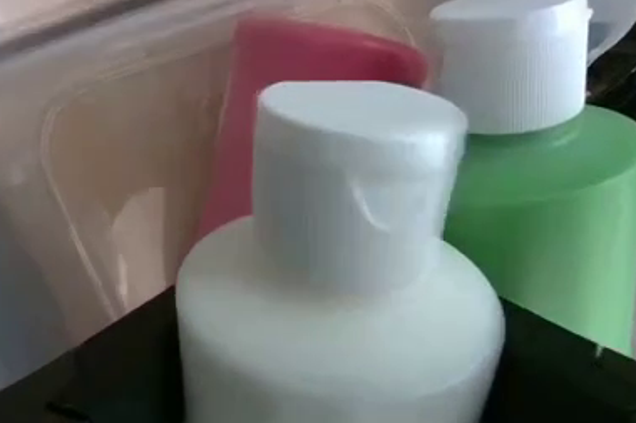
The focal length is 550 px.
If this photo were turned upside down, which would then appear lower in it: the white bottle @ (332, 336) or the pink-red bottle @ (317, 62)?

the pink-red bottle

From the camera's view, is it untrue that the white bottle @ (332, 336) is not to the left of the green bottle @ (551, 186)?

yes

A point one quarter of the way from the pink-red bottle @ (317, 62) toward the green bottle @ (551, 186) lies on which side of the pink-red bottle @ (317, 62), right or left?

right

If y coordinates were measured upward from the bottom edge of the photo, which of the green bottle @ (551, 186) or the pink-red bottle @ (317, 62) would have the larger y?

the pink-red bottle

